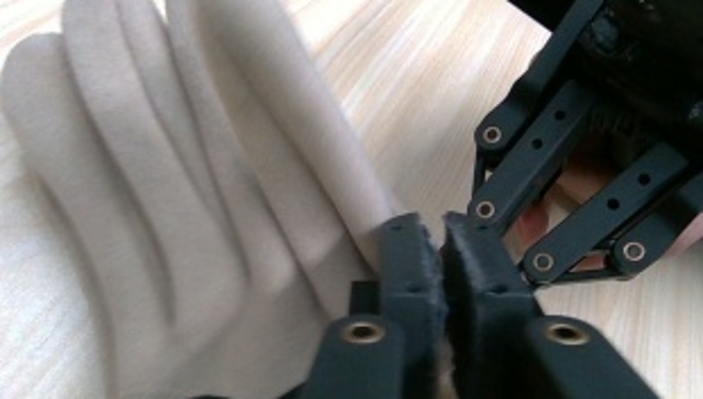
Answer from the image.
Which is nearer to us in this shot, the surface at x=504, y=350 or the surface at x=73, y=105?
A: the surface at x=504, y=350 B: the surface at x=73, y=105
A
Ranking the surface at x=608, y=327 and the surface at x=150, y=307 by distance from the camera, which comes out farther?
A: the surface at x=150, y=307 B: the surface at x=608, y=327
B
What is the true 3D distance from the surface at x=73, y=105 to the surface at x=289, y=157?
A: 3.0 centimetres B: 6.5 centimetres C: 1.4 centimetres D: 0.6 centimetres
B
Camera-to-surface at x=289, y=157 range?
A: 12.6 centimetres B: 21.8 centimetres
A
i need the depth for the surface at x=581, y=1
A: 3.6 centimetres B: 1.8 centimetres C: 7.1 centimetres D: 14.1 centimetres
D
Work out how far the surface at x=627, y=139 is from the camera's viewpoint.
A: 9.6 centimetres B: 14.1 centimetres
B
